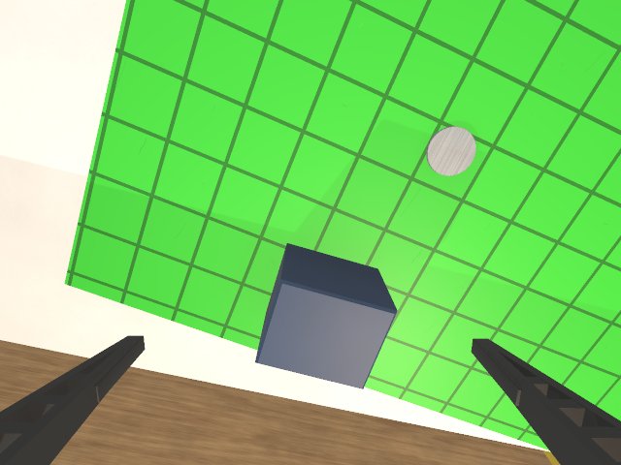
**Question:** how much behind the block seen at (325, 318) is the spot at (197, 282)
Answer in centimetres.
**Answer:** 4.6 cm

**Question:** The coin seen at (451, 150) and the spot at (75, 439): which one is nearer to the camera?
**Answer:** the coin seen at (451, 150)

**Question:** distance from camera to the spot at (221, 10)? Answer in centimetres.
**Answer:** 15.2 cm

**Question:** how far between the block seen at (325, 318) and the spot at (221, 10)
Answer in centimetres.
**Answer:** 14.3 cm

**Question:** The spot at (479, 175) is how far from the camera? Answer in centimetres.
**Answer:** 17.6 cm

